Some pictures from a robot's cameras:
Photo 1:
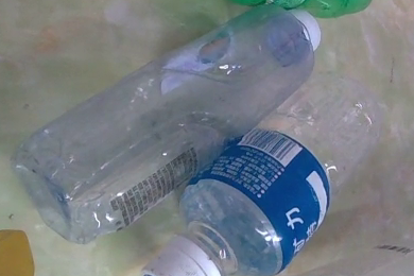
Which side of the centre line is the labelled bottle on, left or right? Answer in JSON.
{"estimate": "left"}
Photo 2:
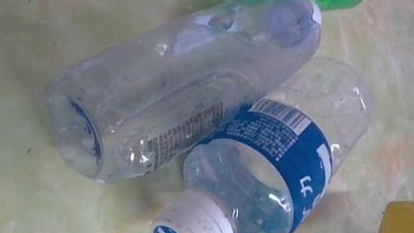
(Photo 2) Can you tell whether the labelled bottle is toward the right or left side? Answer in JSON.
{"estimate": "left"}
